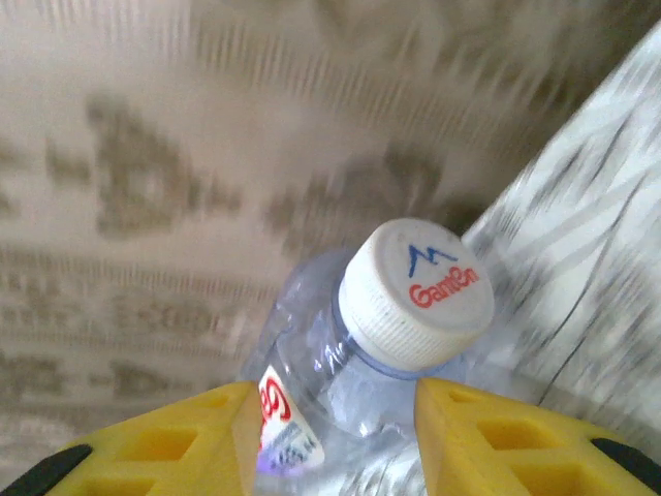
> Is the white cap seen at [416, 295] farther from the gripper's fingertips than 53 mm, taking the shortest straight path? Return a boolean.
false
> the spot where the white cap seen at [416, 295] is: what camera-relative move (left/right, up/down, forward/back) gets the bottle seen at [375, 319] there? Report lengths in millimetres. Count right and up and forward as positive.
(8, 5, 0)
